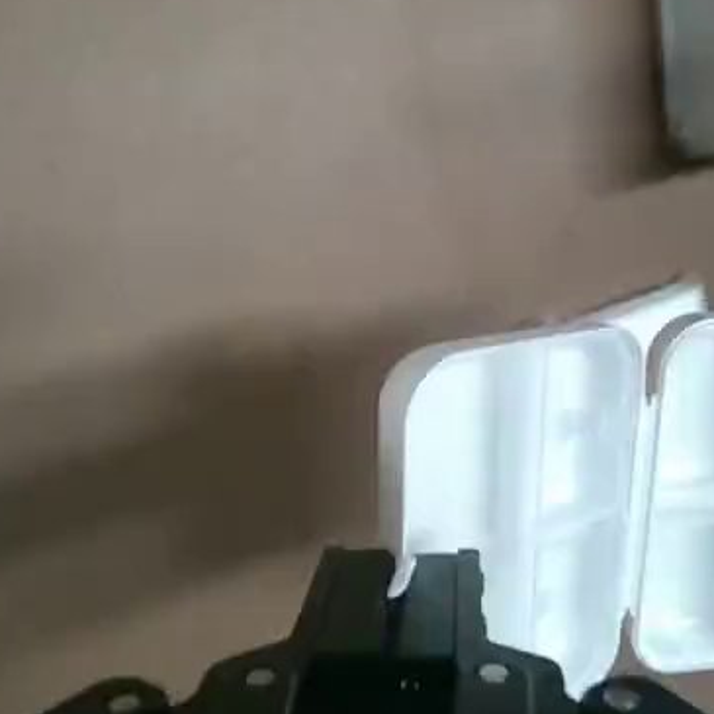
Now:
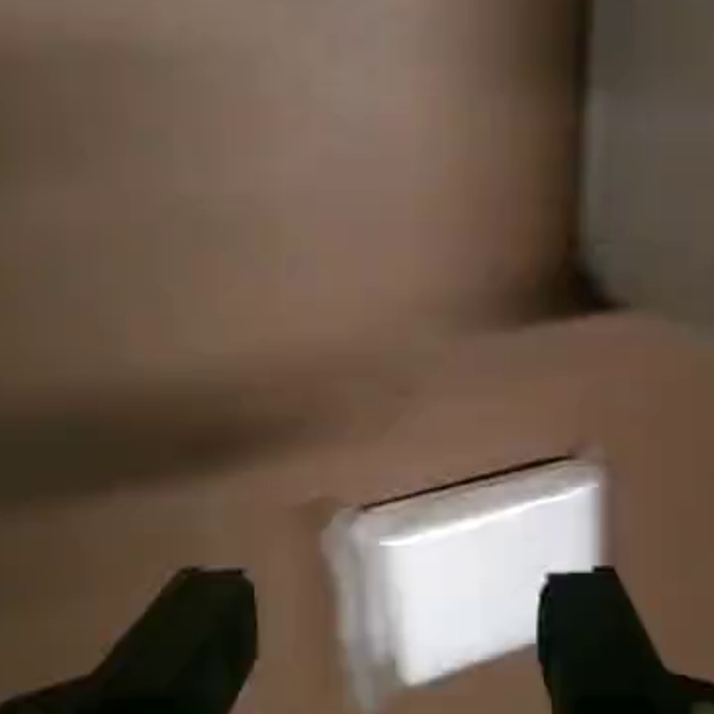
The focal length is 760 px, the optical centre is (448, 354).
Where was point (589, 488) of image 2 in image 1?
[696, 294]
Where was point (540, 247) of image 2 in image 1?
[641, 130]
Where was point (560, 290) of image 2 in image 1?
[657, 161]
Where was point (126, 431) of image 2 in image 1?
[414, 270]
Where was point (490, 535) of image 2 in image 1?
[641, 329]
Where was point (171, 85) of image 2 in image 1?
[432, 38]
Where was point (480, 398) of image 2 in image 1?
[616, 240]
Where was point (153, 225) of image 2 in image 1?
[425, 128]
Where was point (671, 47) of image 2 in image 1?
out of view
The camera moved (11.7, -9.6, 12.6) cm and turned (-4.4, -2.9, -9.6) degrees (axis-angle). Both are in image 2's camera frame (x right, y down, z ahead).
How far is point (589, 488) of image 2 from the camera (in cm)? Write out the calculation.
Same point in image 1: (696, 294)
Lens distortion: small
With the camera's turn undone = (696, 294) rotated by (4.4, 2.9, 9.6) degrees = (753, 280)
Parallax in y = 280 - 488 = -208 px
Pixels from centre = 280 - 354 = -74 px
Depth = (focal length × move down - pixels from centre × move ahead) / parallax = (760 × (-9.6) - (-74) × 12.6) / (-208) = (-7296 - (-932.4)) / (-208) = -6363.6 / (-208) = 30.6 cm
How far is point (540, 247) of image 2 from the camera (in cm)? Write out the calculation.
Same point in image 1: (641, 130)
Lens distortion: small
With the camera's turn undone = (641, 130) rotated by (4.4, 2.9, 9.6) degrees = (729, 102)
Parallax in x = 729 - 540 = 189 px
Pixels from centre = 729 - 448 = 281 px
Depth = (focal length × move right - pixels from centre × move ahead) / parallax = (760 × 11.7 - 281 × 12.6) / 189 = (8892 - 3540.6) / 189 = 5351.4 / 189 = 28.3 cm
